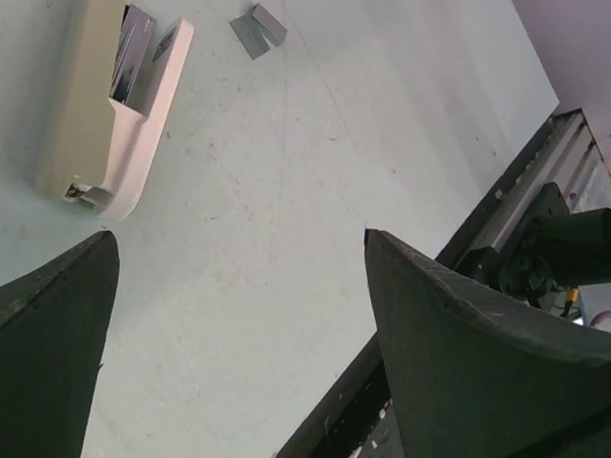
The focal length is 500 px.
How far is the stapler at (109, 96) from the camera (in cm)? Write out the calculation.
Real span ~ 4.5 cm
Opposite edges: (58, 79), (166, 115)
Span in the image = sqrt((166 - 58)**2 + (115 - 79)**2) = 114 px
Depth = focal length * real span / span in the image = 500 * 4.5 / 114 = 19.7 cm
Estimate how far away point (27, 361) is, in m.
0.087
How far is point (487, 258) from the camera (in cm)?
40.1
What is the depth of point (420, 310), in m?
0.102
